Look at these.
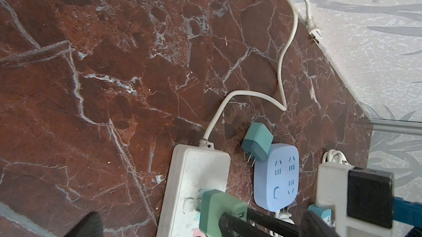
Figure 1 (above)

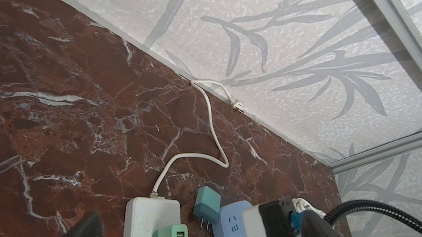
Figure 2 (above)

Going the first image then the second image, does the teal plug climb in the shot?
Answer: no
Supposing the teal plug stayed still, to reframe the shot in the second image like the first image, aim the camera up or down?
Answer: down
